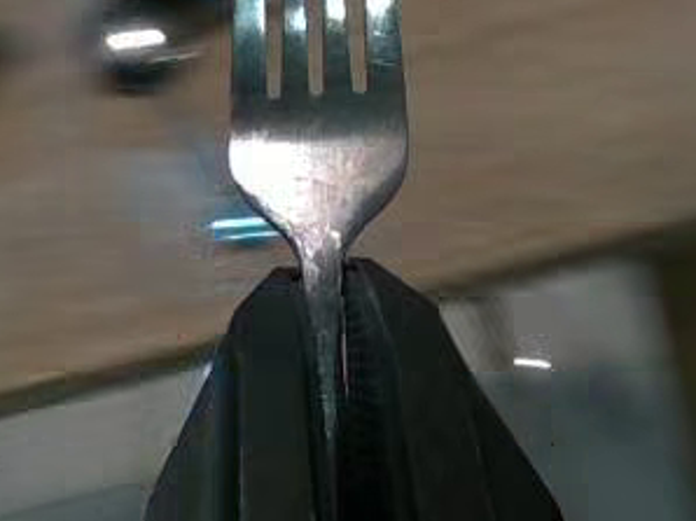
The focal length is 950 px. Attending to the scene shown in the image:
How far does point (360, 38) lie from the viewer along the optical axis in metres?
0.128

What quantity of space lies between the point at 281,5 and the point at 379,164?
0.103 feet

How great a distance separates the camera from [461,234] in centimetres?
28.4

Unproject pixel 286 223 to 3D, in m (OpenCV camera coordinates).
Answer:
(-0.007, -0.004, 0.112)

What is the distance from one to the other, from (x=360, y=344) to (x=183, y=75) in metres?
0.324

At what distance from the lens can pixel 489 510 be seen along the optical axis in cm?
7.4

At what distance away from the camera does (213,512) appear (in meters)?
0.073

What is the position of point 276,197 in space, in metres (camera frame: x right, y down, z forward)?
(-0.009, -0.008, 0.114)

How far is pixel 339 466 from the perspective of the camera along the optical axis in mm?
86

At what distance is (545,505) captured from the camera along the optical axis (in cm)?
7.7

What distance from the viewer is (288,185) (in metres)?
0.116

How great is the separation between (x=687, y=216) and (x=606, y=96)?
0.070m

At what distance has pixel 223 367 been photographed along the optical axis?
0.086 m

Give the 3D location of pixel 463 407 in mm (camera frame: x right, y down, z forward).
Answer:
(9, 12, 82)

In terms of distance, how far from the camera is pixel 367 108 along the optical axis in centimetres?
12.2
